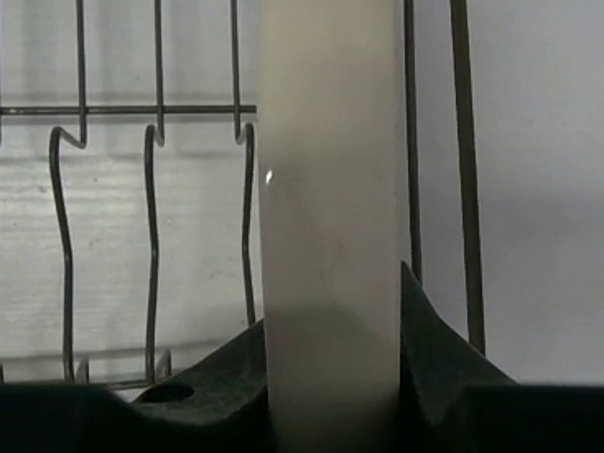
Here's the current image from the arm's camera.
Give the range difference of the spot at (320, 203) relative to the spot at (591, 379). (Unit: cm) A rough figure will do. -23 cm
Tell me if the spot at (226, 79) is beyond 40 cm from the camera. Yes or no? No
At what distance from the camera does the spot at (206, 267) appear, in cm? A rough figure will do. 29 cm
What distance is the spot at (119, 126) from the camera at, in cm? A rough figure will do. 29 cm
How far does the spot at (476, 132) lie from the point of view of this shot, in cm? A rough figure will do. 30 cm
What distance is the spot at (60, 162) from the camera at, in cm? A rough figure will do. 29 cm
